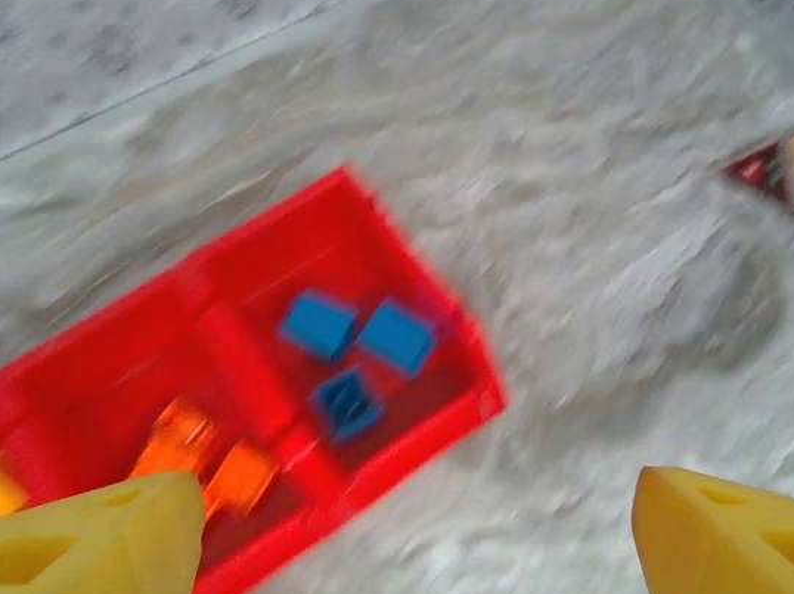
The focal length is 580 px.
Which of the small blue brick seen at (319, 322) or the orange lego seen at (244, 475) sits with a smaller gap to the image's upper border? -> the small blue brick
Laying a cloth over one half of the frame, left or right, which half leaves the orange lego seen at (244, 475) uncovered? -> right
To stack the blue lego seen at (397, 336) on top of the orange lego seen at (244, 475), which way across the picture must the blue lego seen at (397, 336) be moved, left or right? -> left
